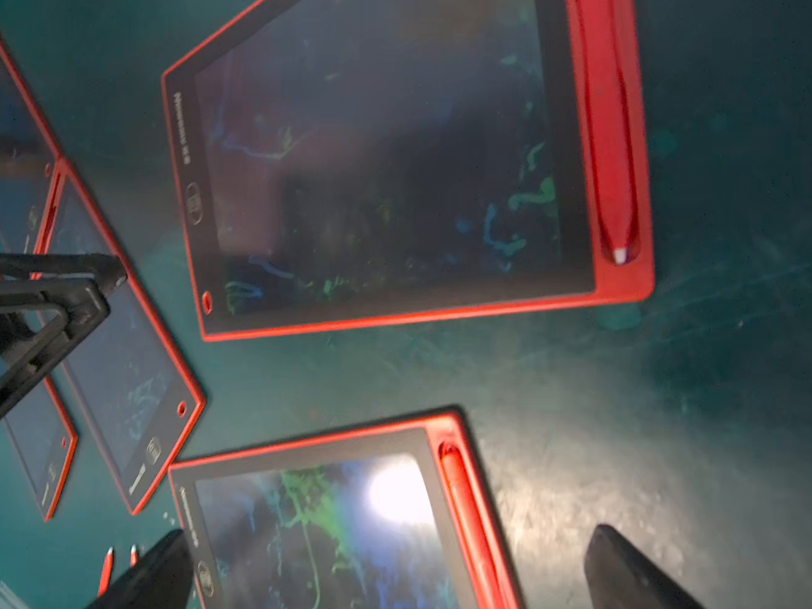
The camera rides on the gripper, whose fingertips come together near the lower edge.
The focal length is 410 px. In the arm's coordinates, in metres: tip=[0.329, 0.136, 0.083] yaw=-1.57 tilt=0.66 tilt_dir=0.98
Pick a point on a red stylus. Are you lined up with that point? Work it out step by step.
Red stylus: at (613, 138)
Spot straight below the gripper: (498, 453)
Gap right in the picture ~ 0.032 m
Gap up in the picture ~ 0.101 m
Picture right, in the arm's axes = (cos(yaw), sin(yaw)) = (cos(-1.57), sin(-1.57)) = (0.001, -1.000)
Picture up, in the arm's axes = (-sin(yaw), cos(yaw)) = (1.000, 0.001)
Move = gap right * picture right + gap up * picture up = 0.032 * (0.001, -1.000) + 0.101 * (1.000, 0.001) = (0.101, -0.032) m
Target = tip + move = (0.329, 0.136) + (0.101, -0.032) = (0.430, 0.104) m
Distance to move = sqrt(0.101**2 + (-0.032)**2) = 0.106 m
Lined up (within 0.02 m)? 0.106 >= 0.02, so no
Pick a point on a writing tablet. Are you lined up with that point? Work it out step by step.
Writing tablet: at (383, 163)
Spot straight below the gripper: (498, 453)
Gap right in the picture ~ -0.049 m
Gap up in the picture ~ 0.104 m
Picture right, in the arm's axes = (cos(yaw), sin(yaw)) = (cos(-1.57), sin(-1.57)) = (0.001, -1.000)
Picture up, in the arm's axes = (-sin(yaw), cos(yaw)) = (1.000, 0.001)
Move = gap right * picture right + gap up * picture up = -0.049 * (0.001, -1.000) + 0.104 * (1.000, 0.001) = (0.104, 0.049) m
Target = tip + move = (0.329, 0.136) + (0.104, 0.049) = (0.433, 0.185) m
Distance to move = sqrt(0.104**2 + 0.049**2) = 0.115 m
Lined up (within 0.02 m)? 0.115 >= 0.02, so no
